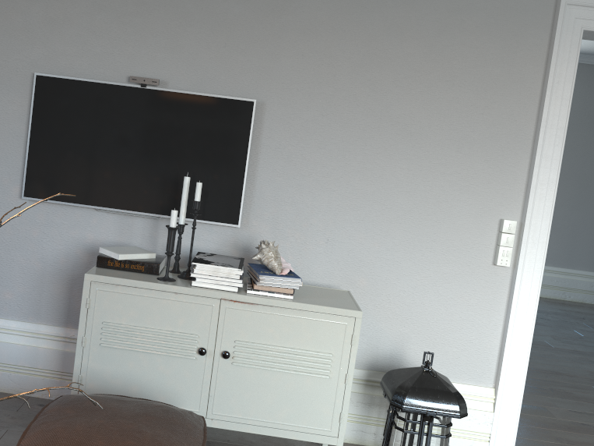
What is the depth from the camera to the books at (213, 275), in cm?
299.6
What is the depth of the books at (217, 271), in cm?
298.5
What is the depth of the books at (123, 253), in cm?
308.9
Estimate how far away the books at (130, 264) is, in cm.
309.6
